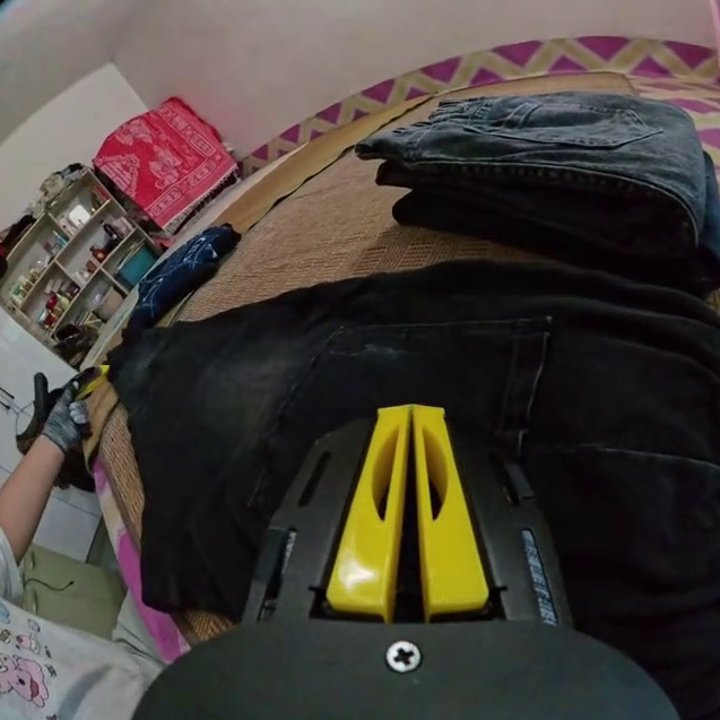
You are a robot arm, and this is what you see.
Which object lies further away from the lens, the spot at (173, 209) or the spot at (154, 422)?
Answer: The spot at (173, 209).
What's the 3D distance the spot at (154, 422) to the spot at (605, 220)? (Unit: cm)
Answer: Approximately 62.3 cm.
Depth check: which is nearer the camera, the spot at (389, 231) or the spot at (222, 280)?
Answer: The spot at (389, 231).
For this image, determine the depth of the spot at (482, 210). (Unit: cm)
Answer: Approximately 31.9 cm.
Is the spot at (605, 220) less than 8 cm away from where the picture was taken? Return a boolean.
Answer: False
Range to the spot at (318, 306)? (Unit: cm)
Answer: Approximately 39.2 cm.
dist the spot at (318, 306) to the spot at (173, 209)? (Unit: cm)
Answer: Approximately 296.0 cm.
